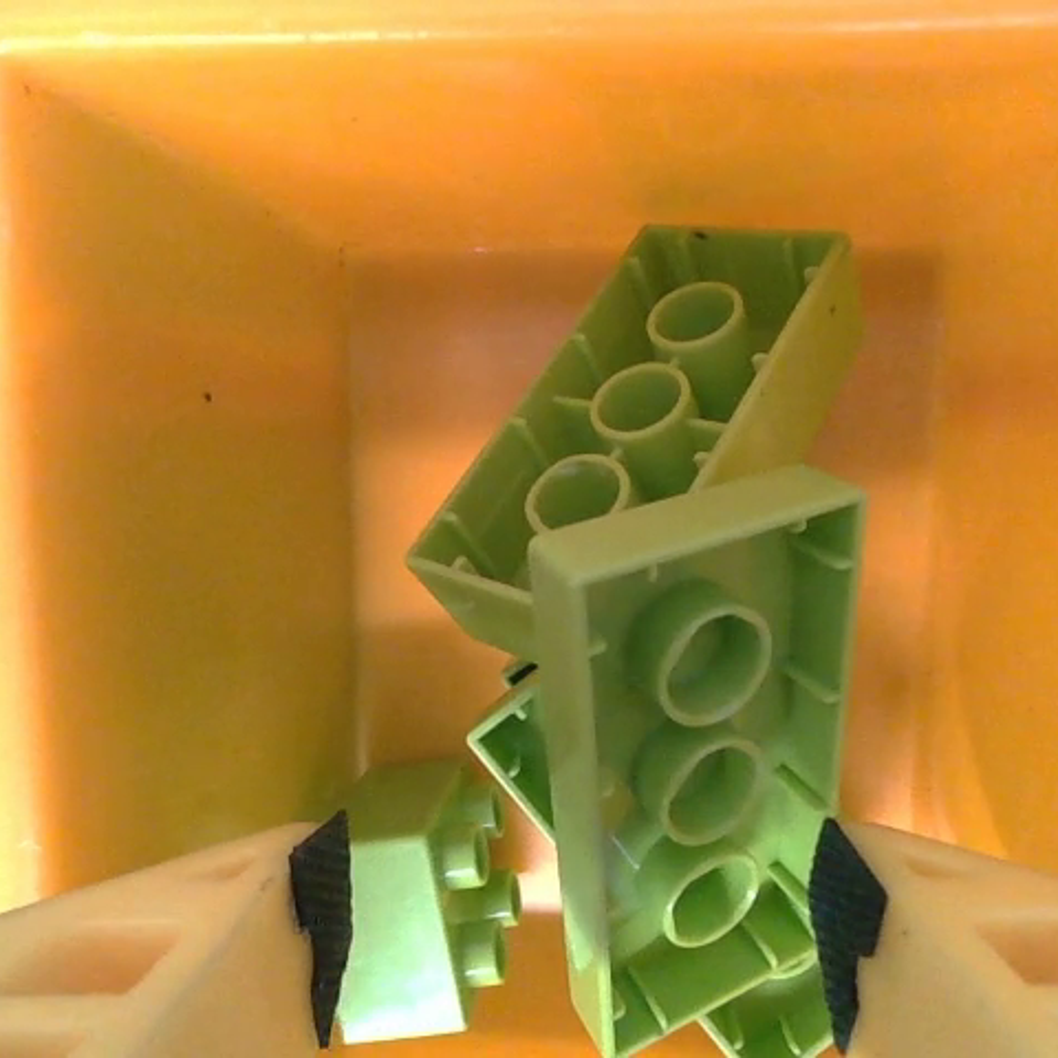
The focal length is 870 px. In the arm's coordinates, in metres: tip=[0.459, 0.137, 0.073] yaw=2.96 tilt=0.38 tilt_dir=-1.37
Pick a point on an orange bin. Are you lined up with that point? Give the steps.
Orange bin: at (157, 552)
Spot straight below the gripper: (581, 866)
Gap right in the image ≈ -0.050 m
Gap up in the image ≈ 0.034 m
Image right, in the arm's axes = (cos(yaw), sin(yaw)) = (cos(2.96), sin(2.96)) = (-0.984, 0.181)
Image up, in the arm's axes = (-sin(yaw), cos(yaw)) = (-0.181, -0.984)
Move = gap right × image right + gap up × image up = -0.050 × (-0.984, 0.181) + 0.034 × (-0.181, -0.984) = (0.043, -0.043) m
Goal = tip + move = (0.459, 0.137) + (0.043, -0.043) = (0.502, 0.094) m
Length of the move = √(0.043² + (-0.043)²) = 0.061 m
Lined up (within 0.02 m)? 0.061 ≥ 0.02, so no
